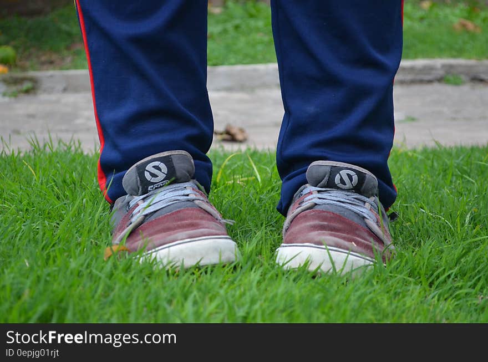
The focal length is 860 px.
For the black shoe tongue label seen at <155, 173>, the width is 36 mm.
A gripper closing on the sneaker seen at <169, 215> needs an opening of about 102 mm.
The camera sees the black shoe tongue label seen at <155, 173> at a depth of 758 mm.
